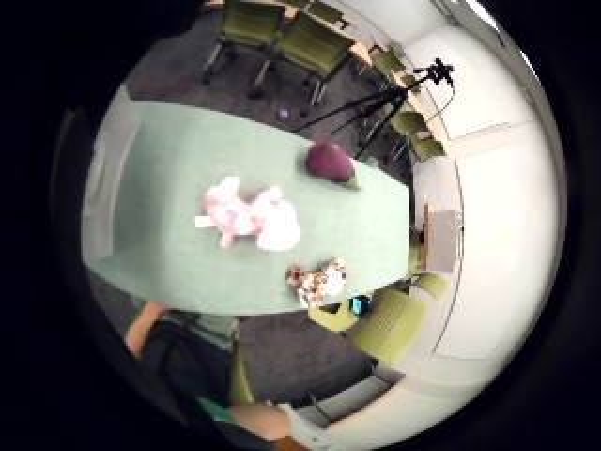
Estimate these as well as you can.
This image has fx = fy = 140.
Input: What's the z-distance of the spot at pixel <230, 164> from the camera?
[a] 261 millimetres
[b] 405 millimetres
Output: a
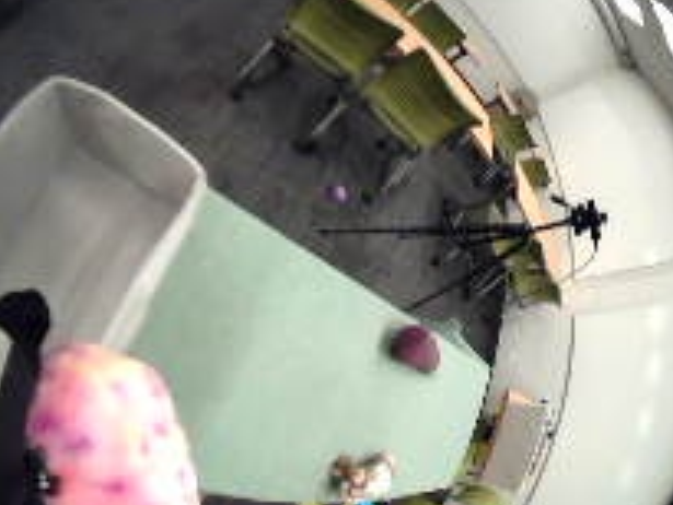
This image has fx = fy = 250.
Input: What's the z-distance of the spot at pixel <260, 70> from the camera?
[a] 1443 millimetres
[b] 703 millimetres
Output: a
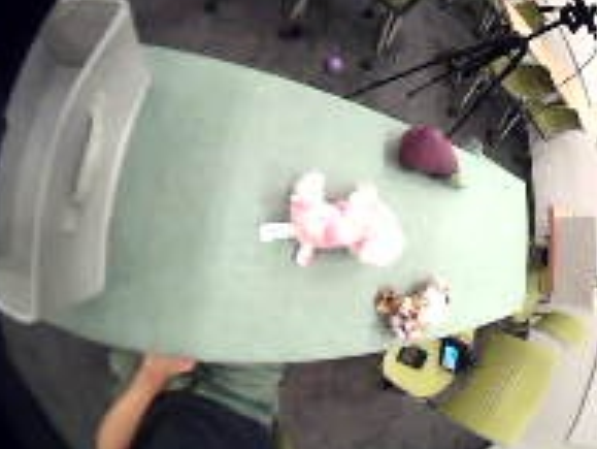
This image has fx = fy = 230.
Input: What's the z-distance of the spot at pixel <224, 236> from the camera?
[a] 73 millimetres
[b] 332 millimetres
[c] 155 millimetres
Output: b
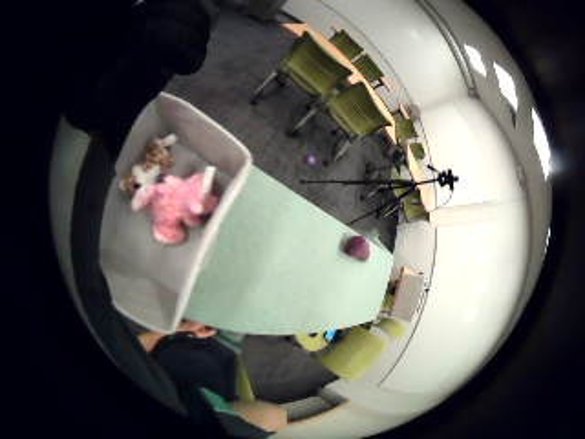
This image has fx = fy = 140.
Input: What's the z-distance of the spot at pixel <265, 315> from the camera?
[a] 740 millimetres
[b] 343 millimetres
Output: b
